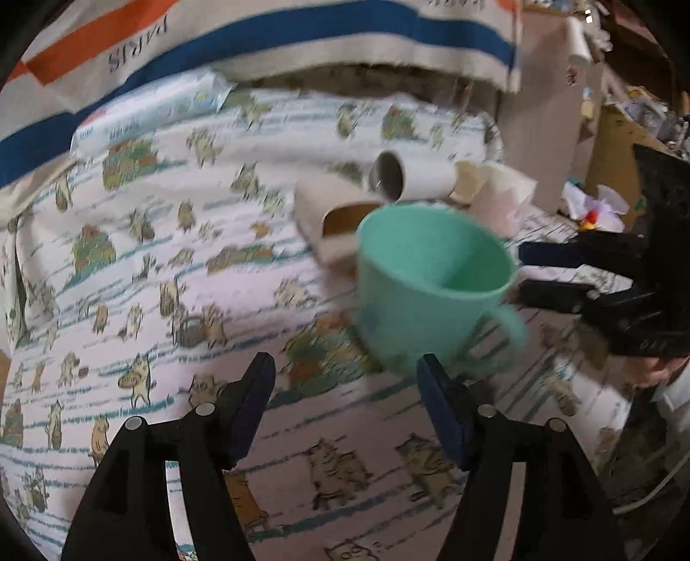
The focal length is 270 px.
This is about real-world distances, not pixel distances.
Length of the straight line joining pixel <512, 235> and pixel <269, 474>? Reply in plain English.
The distance is about 378 mm.
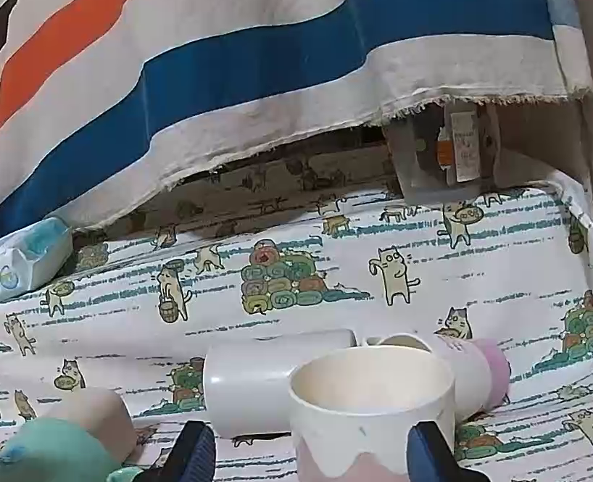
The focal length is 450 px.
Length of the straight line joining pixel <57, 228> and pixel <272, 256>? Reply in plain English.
The distance is about 282 mm.
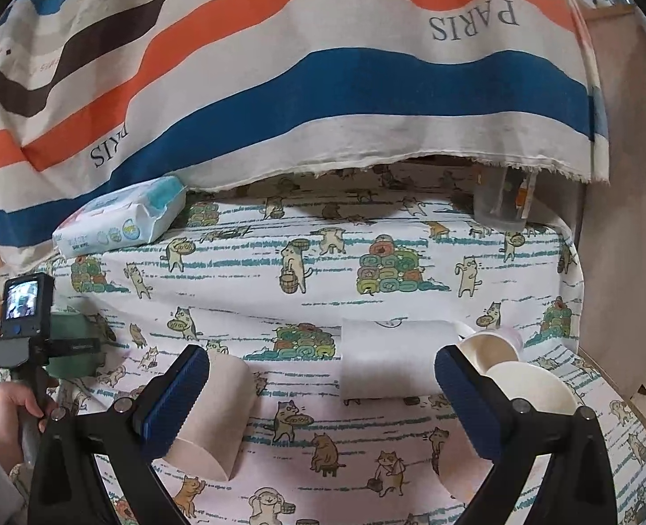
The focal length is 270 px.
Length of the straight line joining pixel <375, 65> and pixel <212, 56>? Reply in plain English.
The distance is about 179 mm.
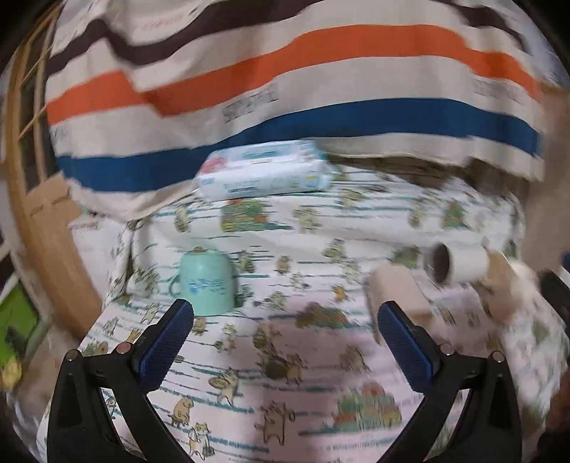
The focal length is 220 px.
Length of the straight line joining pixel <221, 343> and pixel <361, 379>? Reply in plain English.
The distance is about 183 mm.
